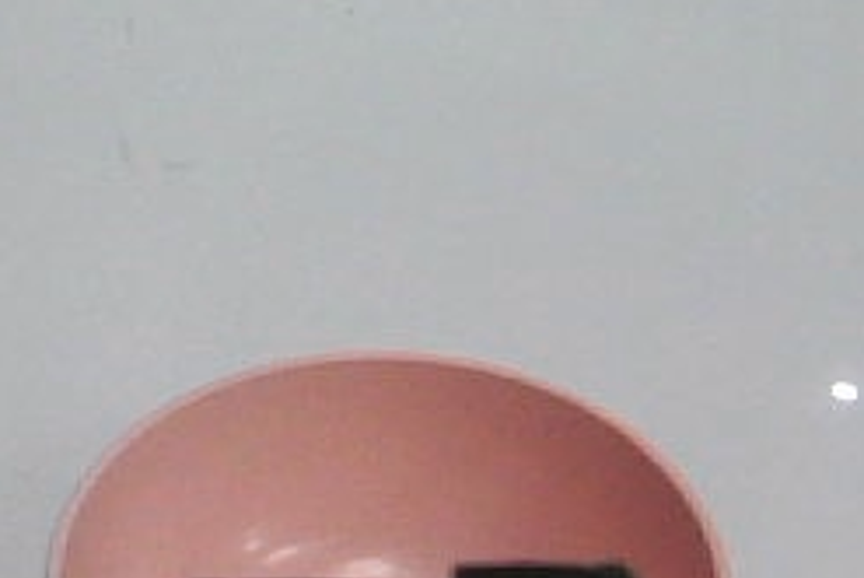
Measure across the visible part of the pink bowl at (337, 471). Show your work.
Real size: about 13.6 cm
Edge pixels: (54, 565), (691, 496)
Size in pixels = sqrt((691 - 54)^2 + (565 - 496)^2) = 641 px
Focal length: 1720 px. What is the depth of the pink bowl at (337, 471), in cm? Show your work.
Depth = focal length * real size / size in pixels = 1720 * 13.6 / 641 = 36.5 cm
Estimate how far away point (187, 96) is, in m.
0.625
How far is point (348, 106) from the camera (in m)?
0.623
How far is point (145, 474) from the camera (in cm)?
38.7
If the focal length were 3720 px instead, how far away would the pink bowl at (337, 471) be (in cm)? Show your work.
Depth = focal length * real size / size in pixels = 3720 * 13.6 / 641 = 78.9 cm
